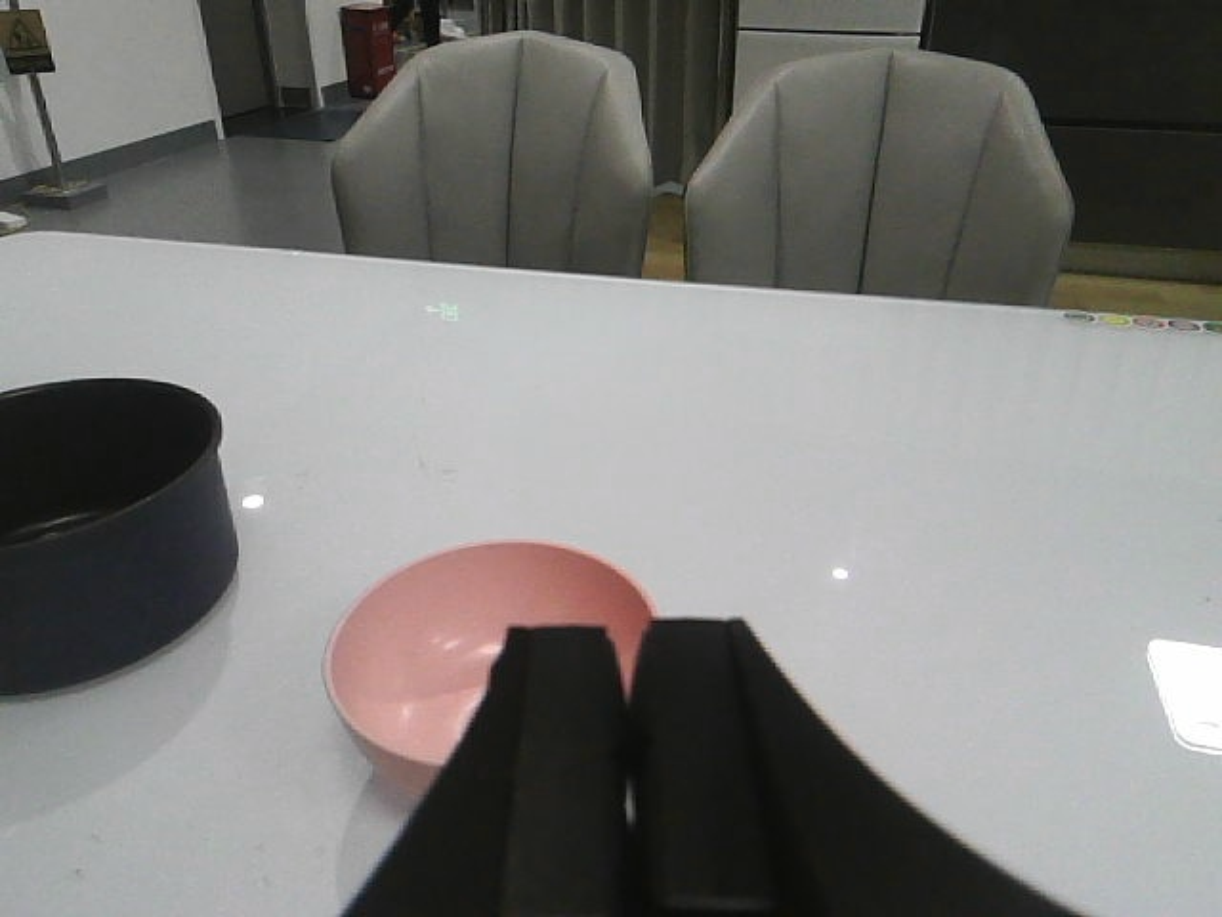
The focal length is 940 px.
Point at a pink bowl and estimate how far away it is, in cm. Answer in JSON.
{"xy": [409, 658], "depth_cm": 40.6}
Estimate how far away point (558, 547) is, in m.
0.426
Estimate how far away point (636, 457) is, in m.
0.622
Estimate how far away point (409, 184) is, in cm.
137.4
